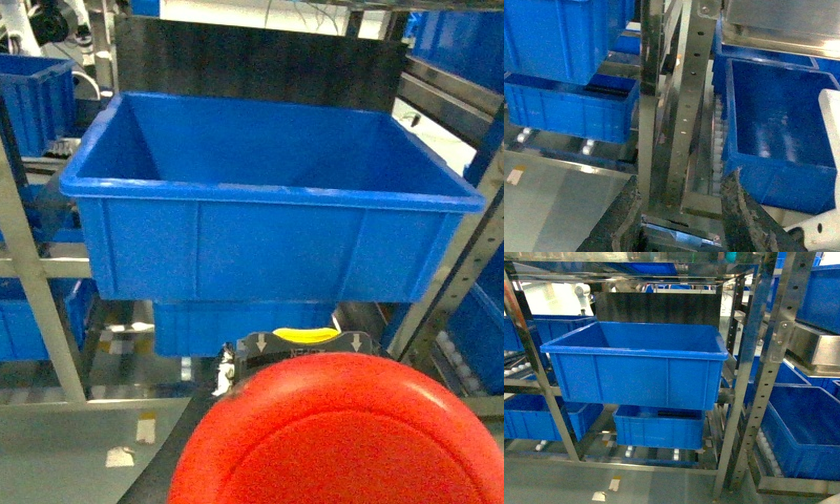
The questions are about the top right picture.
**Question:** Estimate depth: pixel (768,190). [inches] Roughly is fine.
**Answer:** 29 inches

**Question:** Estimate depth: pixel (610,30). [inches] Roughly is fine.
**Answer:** 22 inches

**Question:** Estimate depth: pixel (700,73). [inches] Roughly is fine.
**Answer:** 26 inches

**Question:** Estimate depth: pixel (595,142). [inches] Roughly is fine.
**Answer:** 38 inches

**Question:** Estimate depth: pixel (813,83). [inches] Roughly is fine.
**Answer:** 39 inches

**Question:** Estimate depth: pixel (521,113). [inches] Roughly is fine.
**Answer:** 37 inches

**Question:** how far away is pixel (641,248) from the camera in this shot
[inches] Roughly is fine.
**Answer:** 4 inches

